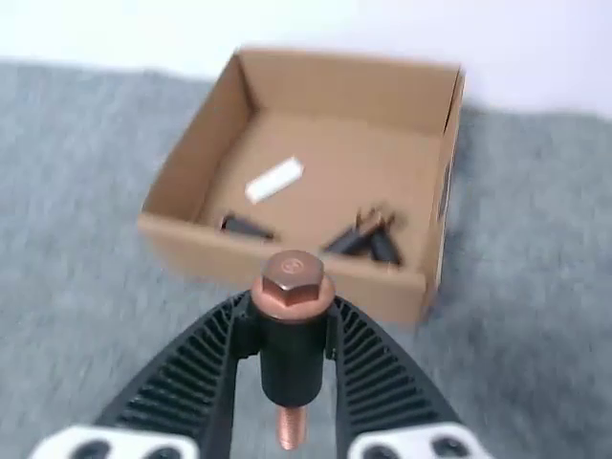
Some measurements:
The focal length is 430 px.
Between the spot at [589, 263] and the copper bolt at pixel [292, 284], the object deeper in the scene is the spot at [589, 263].
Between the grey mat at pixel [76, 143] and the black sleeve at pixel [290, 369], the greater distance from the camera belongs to the grey mat.
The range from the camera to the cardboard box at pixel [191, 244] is 27.6 cm.
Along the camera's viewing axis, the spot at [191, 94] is 45.4 cm out.
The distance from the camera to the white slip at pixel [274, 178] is 37.2 cm.
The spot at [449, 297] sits 30.3 cm from the camera.
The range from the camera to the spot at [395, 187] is 36.0 cm.
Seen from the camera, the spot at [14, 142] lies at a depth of 43.2 cm.
